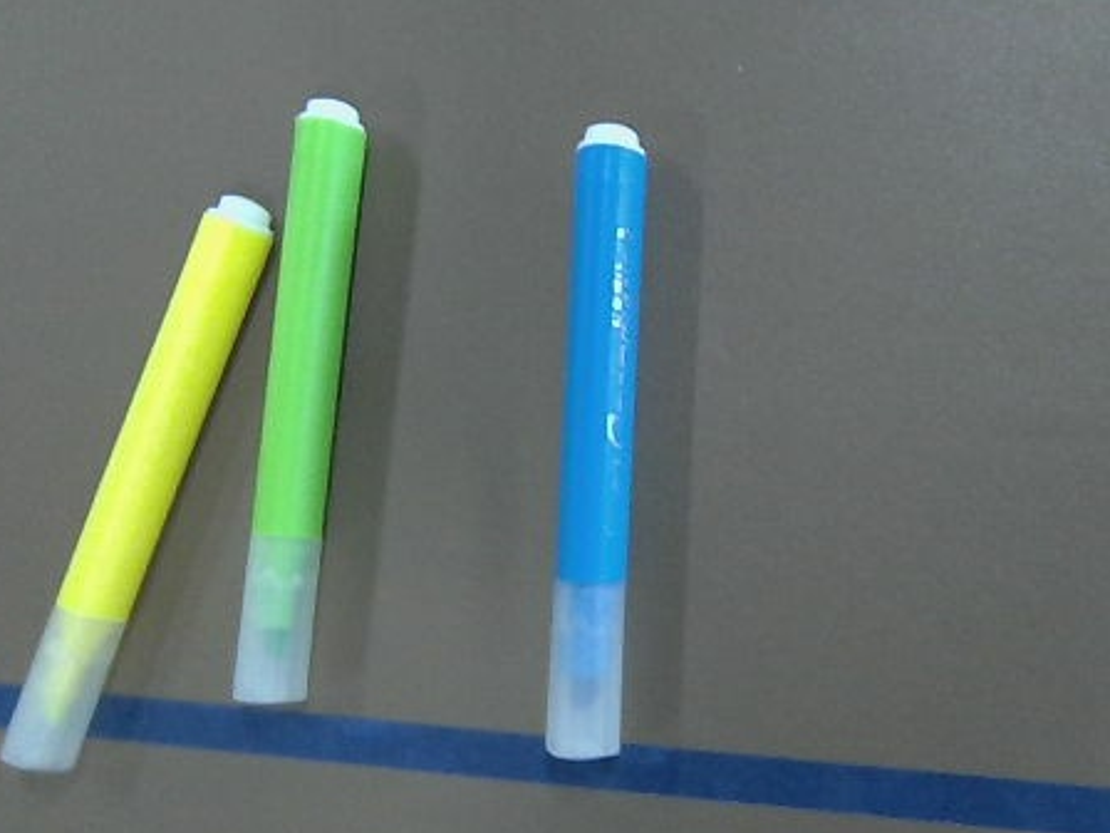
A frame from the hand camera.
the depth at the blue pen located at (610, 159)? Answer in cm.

About 24.5 centimeters.

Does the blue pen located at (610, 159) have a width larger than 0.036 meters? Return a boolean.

False

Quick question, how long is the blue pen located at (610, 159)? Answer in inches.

About 5.3 inches.

